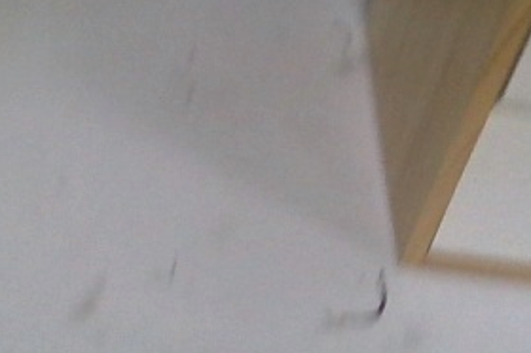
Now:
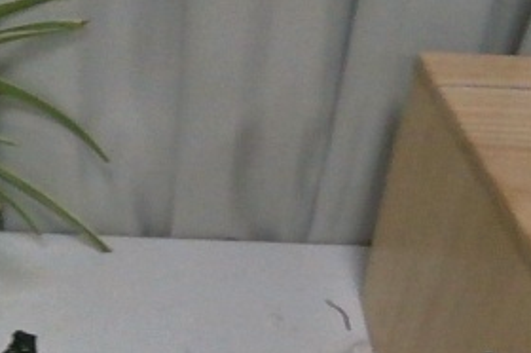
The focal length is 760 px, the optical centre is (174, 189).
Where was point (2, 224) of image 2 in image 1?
out of view
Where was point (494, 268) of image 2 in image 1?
out of view
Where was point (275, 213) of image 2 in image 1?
out of view
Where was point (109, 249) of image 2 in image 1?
out of view
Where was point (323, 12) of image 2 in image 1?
out of view
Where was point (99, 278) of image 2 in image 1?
out of view
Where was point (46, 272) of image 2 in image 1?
out of view
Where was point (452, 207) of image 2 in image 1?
out of view
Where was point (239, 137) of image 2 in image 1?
out of view
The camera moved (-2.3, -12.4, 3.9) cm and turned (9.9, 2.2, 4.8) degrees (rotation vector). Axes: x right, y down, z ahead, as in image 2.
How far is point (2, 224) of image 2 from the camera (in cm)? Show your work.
Same point in image 1: out of view, so can't triangulate
Depth ≈ 64.6 cm
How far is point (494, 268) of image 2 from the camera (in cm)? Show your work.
Same point in image 1: out of view, so can't triangulate
Depth ≈ 34.6 cm
